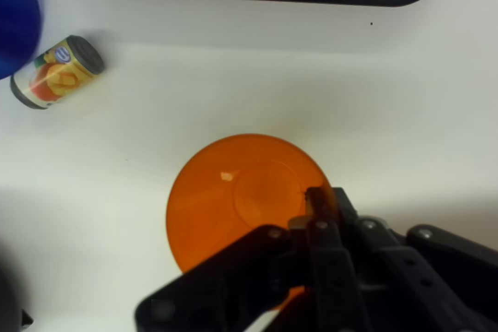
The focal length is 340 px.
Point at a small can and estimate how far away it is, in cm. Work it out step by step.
Location: (68, 66)
Edges: (18, 99), (94, 48)
Size in pixels = sqrt((94 - 18)**2 + (99 - 48)**2) = 92 px
Real size ~ 5.7 cm
Distance from the camera = focal length * real size / size in pixels = 340 * 5.7 / 92 = 21.1 cm
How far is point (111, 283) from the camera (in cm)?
26.2
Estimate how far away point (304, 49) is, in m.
0.233
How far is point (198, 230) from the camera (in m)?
0.167
